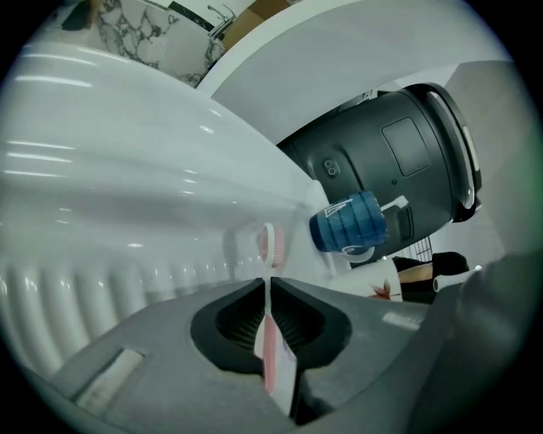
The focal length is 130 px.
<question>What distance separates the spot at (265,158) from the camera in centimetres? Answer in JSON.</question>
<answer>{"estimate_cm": 11}</answer>
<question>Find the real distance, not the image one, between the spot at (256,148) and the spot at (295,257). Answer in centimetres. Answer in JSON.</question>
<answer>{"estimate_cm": 13}</answer>
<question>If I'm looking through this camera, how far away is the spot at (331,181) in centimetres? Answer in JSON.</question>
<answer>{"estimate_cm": 36}</answer>
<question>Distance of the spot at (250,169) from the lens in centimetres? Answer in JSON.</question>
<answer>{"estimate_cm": 10}</answer>
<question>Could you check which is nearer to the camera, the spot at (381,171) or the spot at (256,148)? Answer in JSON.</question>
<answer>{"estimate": "spot at (256,148)"}</answer>
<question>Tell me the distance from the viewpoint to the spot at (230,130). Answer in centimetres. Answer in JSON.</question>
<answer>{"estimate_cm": 8}</answer>
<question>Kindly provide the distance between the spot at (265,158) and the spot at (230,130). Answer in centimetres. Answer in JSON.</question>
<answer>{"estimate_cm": 4}</answer>
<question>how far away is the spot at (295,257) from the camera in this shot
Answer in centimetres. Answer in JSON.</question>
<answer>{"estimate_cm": 15}</answer>
